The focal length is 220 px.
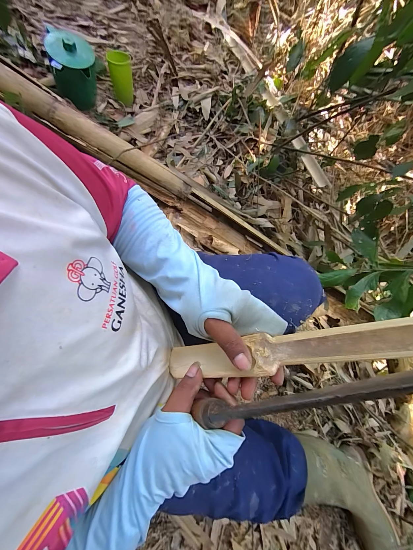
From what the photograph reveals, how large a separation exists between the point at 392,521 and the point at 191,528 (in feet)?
1.930

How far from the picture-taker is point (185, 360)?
0.976 ft

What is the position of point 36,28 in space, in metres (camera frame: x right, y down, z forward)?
(-0.695, -1.007, 0.909)

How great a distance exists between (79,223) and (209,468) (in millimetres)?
257

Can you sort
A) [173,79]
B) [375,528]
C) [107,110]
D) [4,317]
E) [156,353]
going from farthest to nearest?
[173,79], [107,110], [375,528], [156,353], [4,317]

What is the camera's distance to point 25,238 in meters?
0.153

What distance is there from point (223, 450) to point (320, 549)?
2.568 feet

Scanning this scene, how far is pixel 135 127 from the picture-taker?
2.579 feet

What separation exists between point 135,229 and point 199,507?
0.518 meters

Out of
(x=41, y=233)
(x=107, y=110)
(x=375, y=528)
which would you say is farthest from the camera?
(x=107, y=110)

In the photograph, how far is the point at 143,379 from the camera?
0.262 m

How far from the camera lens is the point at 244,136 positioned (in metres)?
0.797

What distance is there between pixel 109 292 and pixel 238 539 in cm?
73.4

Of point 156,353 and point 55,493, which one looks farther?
point 156,353

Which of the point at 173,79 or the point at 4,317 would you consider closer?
the point at 4,317

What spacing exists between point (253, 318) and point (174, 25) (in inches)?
68.16

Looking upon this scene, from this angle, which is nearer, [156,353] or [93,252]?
[93,252]

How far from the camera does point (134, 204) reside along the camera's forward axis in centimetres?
32.4

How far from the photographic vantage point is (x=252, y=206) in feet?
2.536

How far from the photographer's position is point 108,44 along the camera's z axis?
1003 mm

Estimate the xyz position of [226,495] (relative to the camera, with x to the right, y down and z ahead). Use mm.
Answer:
(37, 407, 411)

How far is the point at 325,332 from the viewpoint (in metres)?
0.212

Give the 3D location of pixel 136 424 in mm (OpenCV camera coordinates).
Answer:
(-80, 170, 253)
